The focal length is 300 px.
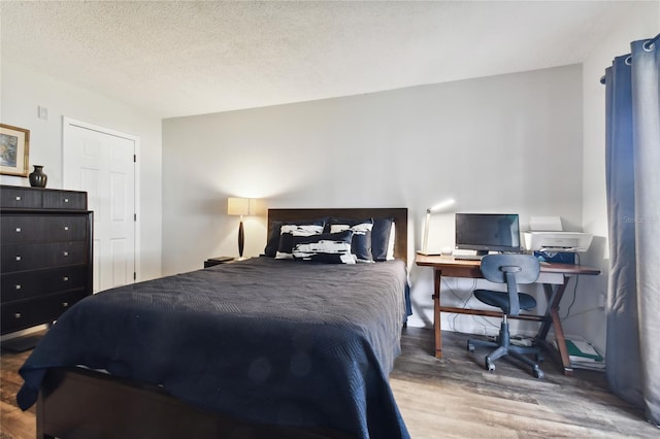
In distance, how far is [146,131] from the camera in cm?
394

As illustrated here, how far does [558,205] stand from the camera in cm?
266

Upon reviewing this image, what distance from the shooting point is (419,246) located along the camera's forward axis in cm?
305

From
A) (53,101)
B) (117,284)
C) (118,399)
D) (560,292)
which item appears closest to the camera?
(118,399)

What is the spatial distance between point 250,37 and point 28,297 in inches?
107

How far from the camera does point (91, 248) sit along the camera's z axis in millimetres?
2844

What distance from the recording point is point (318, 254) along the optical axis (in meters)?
2.64

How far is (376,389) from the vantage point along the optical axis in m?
1.04

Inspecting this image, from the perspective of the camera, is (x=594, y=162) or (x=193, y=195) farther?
(x=193, y=195)

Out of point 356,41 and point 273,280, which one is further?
point 356,41

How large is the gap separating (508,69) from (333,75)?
5.24 ft

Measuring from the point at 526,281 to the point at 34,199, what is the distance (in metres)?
3.88

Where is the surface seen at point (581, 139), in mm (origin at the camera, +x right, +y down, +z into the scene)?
(2186, -696, 2604)

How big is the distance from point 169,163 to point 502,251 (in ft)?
13.5

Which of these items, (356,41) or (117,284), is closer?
(356,41)

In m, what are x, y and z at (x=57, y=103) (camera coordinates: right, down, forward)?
(-2.73, -1.16, 2.99)

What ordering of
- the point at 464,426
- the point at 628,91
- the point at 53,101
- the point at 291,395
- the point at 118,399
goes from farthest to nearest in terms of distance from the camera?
the point at 53,101 → the point at 628,91 → the point at 464,426 → the point at 118,399 → the point at 291,395

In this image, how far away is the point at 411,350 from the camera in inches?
96.9

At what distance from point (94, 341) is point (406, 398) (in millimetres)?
1670

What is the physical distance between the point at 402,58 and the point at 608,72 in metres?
1.41

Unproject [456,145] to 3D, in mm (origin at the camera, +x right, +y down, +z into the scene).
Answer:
(1242, -725, 2941)

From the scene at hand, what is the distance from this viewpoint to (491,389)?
6.23 feet

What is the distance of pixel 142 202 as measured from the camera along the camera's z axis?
390 centimetres
